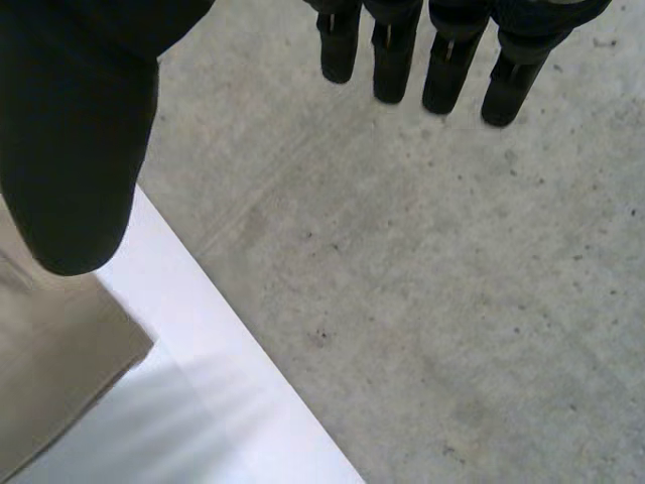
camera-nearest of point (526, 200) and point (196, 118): point (526, 200)
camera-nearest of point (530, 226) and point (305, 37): point (530, 226)
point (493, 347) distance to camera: 47 centimeters
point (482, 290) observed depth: 48 centimeters
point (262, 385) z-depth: 47 centimeters
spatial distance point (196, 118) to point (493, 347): 53 centimeters
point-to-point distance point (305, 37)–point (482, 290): 43 centimeters
